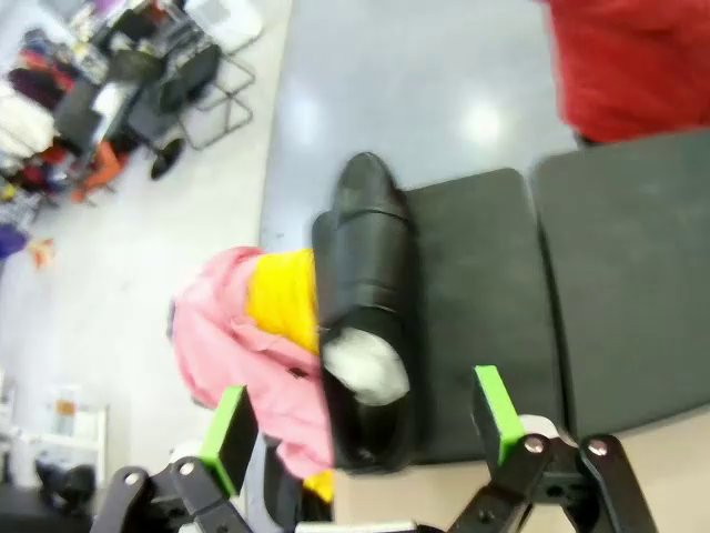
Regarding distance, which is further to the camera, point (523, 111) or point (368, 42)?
point (368, 42)

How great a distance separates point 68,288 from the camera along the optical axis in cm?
272.5

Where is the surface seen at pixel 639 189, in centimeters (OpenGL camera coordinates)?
(24.9, 7.3, -28.6)

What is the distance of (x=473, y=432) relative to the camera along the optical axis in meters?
0.32

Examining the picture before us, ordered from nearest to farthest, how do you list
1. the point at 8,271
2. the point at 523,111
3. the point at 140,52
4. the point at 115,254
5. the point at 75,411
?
the point at 523,111
the point at 75,411
the point at 140,52
the point at 115,254
the point at 8,271

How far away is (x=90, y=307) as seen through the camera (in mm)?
2469

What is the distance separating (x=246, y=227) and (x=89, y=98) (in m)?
1.69

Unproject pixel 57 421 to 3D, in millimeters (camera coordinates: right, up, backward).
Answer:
(-1999, -997, -2037)

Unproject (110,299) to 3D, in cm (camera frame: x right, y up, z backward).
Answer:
(-165.4, -18.1, -237.1)

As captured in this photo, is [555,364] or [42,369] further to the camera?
[42,369]

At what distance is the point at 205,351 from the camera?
76.0 cm

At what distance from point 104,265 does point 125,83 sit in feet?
4.26

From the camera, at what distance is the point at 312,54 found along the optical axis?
2.35 meters

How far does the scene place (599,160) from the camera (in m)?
0.30

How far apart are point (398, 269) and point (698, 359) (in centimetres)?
27.4

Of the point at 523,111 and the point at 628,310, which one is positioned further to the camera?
the point at 523,111

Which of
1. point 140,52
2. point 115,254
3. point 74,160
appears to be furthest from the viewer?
point 74,160

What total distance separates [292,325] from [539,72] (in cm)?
162.7

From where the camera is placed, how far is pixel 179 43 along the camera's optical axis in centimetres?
266.3

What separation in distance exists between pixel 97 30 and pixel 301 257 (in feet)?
10.84

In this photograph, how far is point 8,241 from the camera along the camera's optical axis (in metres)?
3.44

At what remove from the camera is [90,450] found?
1901 mm

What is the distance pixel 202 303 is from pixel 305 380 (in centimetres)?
25.1
